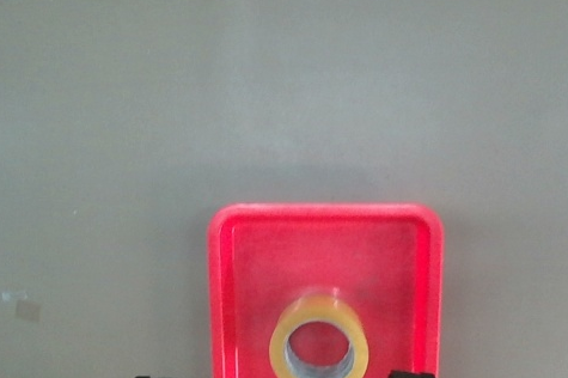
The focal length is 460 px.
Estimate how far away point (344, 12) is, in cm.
51.1
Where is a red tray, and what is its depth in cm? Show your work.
Location: (371, 256)
Opposite edges: (212, 340), (438, 340)
Size in the image = 438 - 212 = 226 px
Actual size: about 26.2 cm
Distance from the camera = focal length * actual size / size in the image = 460 * 26.2 / 226 = 53.3 cm
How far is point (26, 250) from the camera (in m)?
0.561
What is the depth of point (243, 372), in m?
0.573
